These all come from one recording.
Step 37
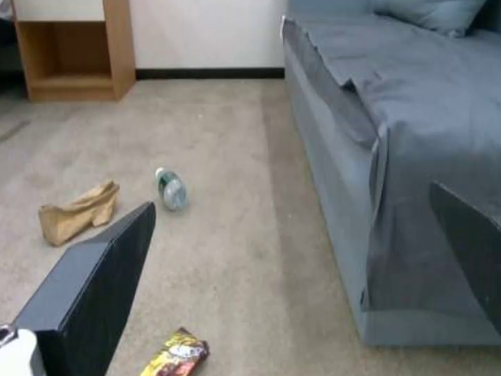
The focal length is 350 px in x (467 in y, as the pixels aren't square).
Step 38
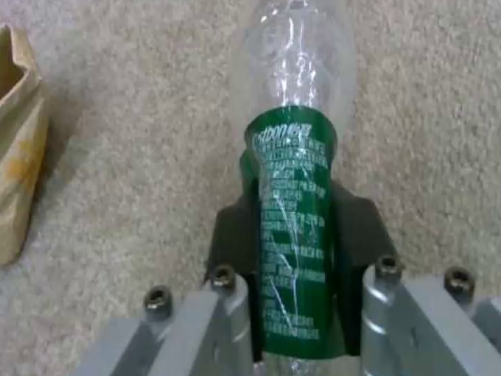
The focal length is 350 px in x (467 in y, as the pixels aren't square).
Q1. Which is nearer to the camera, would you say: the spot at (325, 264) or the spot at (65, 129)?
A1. spot at (325, 264)

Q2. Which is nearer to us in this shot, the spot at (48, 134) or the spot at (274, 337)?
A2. spot at (274, 337)

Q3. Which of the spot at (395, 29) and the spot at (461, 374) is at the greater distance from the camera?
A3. spot at (395, 29)

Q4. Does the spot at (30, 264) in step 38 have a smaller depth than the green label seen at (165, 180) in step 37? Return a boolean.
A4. true

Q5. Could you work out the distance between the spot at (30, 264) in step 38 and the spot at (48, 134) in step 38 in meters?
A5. 0.053

